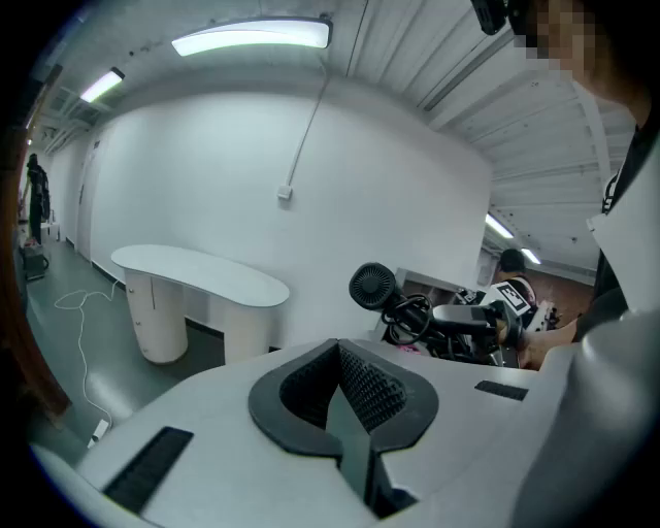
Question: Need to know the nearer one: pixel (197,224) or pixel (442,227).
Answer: pixel (197,224)

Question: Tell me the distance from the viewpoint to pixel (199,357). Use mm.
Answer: 906 mm

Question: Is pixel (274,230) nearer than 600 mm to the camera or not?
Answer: no

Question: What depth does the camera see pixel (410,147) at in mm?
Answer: 1040 mm

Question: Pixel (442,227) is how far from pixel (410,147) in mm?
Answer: 735 mm

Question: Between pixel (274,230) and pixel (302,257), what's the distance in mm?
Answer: 283 mm

